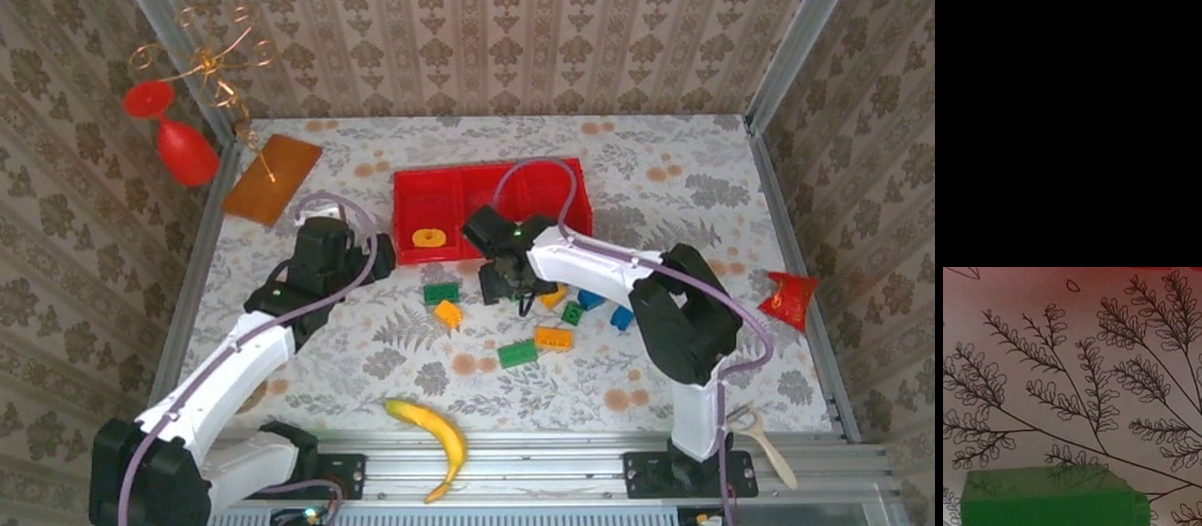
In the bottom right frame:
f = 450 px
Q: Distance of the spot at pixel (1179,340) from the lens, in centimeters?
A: 13.3 cm
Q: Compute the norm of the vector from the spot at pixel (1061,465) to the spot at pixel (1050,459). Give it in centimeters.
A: 0.3 cm
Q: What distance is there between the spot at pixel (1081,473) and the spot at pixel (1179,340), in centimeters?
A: 4.7 cm
